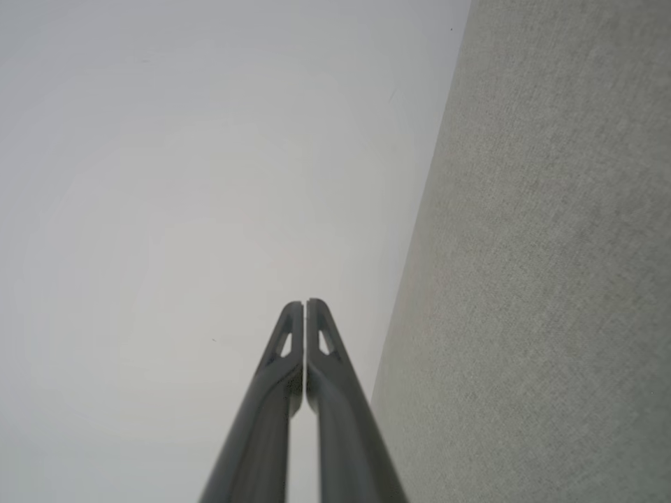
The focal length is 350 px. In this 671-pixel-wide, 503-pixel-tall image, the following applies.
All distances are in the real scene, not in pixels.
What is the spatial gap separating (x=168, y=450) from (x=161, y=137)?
62.5 cm

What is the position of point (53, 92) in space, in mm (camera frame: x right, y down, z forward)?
(-364, -207, 403)

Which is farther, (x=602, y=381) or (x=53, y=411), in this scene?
(x=53, y=411)

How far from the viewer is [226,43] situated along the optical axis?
42.8cm

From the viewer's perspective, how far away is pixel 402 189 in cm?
54.7

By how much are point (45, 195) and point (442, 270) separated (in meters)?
0.531

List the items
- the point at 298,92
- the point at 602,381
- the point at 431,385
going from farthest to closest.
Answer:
the point at 298,92, the point at 431,385, the point at 602,381

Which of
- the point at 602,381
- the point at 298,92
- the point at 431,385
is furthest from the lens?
the point at 298,92

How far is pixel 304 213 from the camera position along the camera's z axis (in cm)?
53.7

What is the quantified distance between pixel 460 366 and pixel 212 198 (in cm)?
39.8

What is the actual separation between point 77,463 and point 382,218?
78.5 centimetres

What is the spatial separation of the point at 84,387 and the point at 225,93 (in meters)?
0.577

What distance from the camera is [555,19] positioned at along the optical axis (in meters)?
0.191

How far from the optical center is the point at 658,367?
0.136 metres

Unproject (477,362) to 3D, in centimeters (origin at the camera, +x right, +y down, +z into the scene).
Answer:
(9.7, 7.7, 25.0)

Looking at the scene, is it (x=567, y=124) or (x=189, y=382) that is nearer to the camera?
(x=567, y=124)

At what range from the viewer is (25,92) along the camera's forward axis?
15.56 inches

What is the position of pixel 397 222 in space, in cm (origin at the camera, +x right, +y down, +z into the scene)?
(9.8, -4.6, 56.8)

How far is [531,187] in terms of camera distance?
0.203m

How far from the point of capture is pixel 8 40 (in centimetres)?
36.9

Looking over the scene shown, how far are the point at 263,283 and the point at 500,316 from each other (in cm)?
41.2

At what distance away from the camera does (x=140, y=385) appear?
60.6cm

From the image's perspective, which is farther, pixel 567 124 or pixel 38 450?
pixel 38 450
